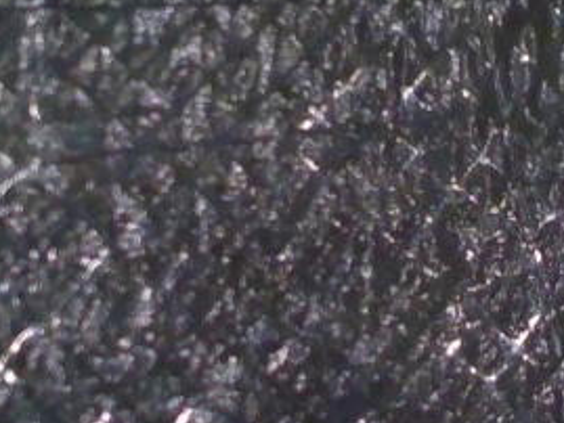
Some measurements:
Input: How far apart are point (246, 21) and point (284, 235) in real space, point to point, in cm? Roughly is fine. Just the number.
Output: 4
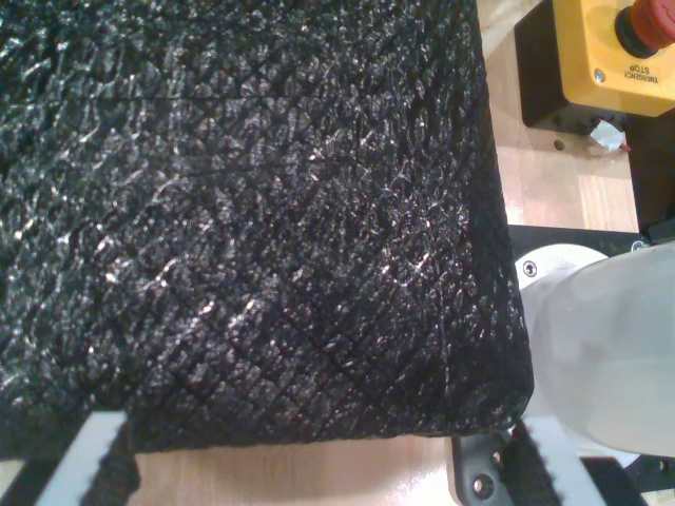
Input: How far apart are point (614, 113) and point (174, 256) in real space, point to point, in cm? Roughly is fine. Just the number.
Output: 28
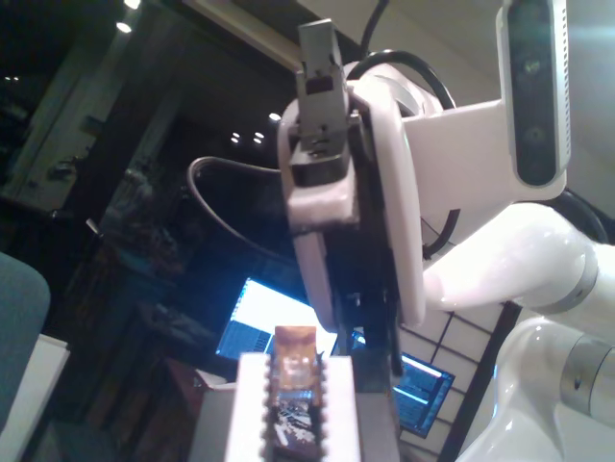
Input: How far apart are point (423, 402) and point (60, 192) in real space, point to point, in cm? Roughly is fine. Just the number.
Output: 163
